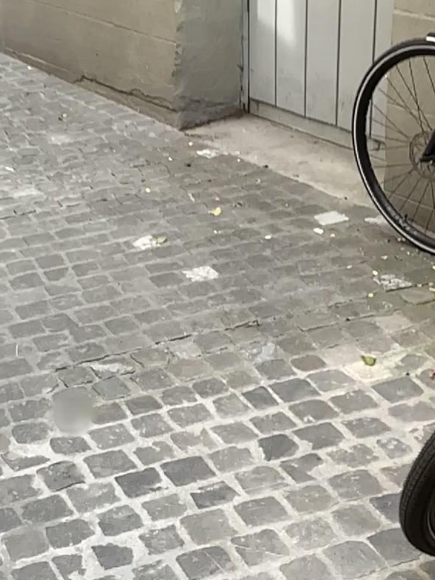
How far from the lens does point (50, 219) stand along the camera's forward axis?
13.6 ft

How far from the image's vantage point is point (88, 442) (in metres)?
2.80

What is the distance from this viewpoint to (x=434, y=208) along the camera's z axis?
3.88 metres

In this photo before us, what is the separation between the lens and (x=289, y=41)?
4.97 metres

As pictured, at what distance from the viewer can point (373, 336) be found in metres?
3.23

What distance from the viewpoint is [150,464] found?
270 centimetres

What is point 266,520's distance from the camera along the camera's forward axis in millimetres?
2502

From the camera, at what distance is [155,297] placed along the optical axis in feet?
11.6

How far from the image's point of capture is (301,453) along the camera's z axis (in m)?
2.72
